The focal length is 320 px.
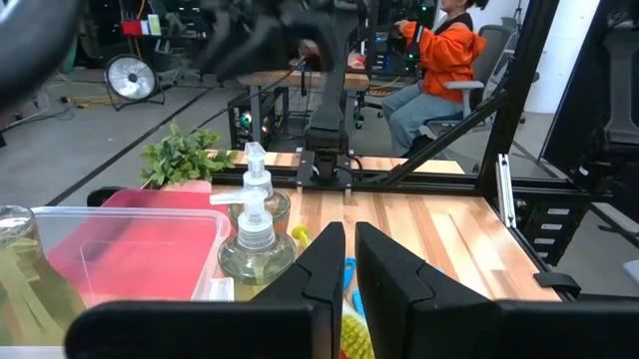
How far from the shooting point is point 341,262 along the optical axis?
0.076 meters

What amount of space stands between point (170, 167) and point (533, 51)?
639 millimetres

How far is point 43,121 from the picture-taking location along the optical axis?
10.400 feet

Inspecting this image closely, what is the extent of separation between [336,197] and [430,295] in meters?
0.599

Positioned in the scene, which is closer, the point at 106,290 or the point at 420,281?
the point at 420,281

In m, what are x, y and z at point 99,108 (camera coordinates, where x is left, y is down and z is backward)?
(2.457, -0.821, -3.536)

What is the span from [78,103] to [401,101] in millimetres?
3536

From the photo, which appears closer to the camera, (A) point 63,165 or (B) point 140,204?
(B) point 140,204

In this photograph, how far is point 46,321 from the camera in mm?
256

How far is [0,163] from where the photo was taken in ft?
7.920

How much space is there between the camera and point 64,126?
308.5 cm

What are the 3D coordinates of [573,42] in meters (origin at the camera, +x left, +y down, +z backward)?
(-2.229, -1.241, -2.828)

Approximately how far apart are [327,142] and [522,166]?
2442mm

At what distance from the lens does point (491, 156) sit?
63.6cm

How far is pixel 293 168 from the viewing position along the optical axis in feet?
2.422

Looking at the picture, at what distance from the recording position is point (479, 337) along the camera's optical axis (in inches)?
1.46

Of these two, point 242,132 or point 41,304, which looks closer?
point 41,304
